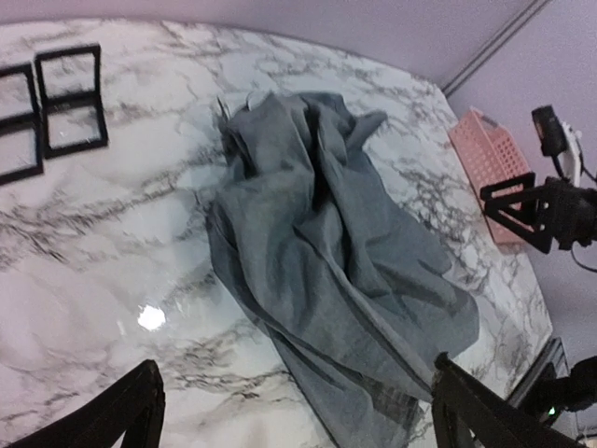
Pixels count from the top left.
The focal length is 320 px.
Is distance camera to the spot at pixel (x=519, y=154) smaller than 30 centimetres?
No.

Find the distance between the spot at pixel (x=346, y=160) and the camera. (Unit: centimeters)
32.1

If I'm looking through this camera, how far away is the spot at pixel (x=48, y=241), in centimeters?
21.5

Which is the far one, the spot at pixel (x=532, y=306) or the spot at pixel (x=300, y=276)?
spot at pixel (x=532, y=306)

